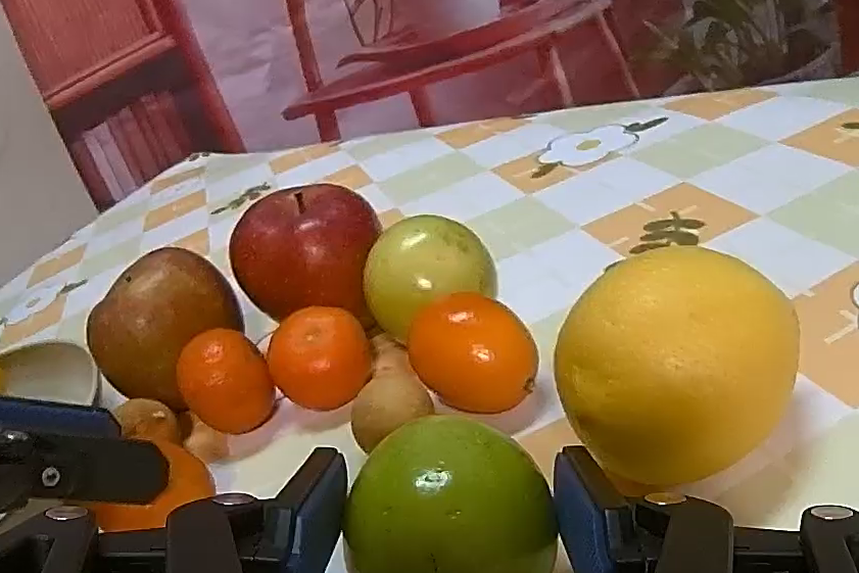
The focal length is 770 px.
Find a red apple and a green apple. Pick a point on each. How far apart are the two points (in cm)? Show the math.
Red apple: pixel (300, 247), depth ~ 29.5 cm
Green apple: pixel (420, 260), depth ~ 27.3 cm
Offset in the image plane ~ 4.8 cm
Depth offset = 29.5 - 27.3 = 2.2 cm
Straight-line distance = sqrt(offset in the image plane**2 + depth offset**2) = sqrt(4.8**2 + 2.2**2) = 5.3 cm
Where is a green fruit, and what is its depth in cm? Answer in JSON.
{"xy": [447, 519], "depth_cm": 13.3}
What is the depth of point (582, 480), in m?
0.131
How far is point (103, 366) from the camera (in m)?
0.297
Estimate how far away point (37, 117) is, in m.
1.164
